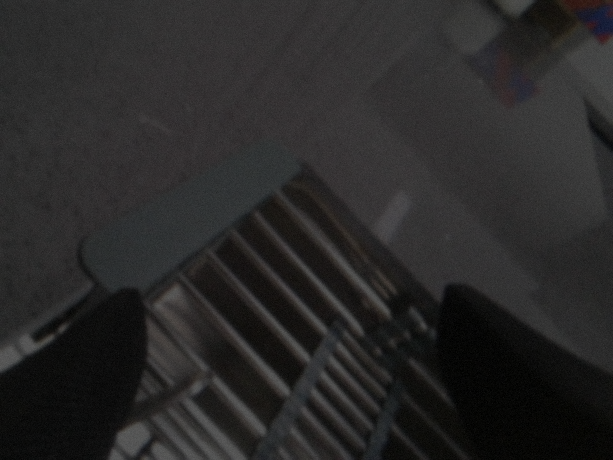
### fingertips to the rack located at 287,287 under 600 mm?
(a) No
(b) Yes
b

